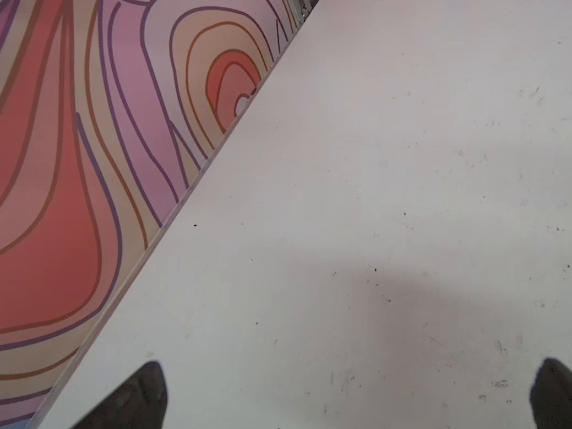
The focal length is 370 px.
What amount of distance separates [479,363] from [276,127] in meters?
0.261

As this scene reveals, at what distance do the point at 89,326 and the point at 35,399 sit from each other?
0.058 meters

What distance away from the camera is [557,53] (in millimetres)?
280

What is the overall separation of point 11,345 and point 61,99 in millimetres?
181

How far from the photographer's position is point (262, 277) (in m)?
0.281

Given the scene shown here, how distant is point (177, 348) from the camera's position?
0.912 ft

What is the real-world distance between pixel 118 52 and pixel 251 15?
19.1 cm

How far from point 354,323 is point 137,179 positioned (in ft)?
0.861

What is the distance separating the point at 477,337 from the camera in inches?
7.92

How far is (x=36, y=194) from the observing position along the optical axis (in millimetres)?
324

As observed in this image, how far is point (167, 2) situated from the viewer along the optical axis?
1.239ft

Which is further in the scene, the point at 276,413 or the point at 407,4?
the point at 407,4

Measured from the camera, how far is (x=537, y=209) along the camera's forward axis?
221mm

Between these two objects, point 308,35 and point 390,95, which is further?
point 308,35

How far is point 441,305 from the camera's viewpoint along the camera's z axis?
0.715ft

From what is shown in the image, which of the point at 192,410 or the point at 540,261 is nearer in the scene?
the point at 540,261

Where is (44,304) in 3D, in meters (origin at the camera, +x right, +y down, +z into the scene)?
(-0.189, 0.065, 0.344)

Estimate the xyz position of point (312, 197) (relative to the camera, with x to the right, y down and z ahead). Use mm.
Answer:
(24, -14, 302)

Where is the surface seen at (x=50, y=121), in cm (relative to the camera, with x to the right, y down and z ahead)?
(-18.2, -7.1, 32.1)

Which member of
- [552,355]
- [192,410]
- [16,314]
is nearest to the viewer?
[552,355]

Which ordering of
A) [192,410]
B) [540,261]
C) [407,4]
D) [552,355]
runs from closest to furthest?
[552,355] < [540,261] < [192,410] < [407,4]

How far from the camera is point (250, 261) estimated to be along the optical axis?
0.962ft

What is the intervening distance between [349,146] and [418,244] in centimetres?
11.0
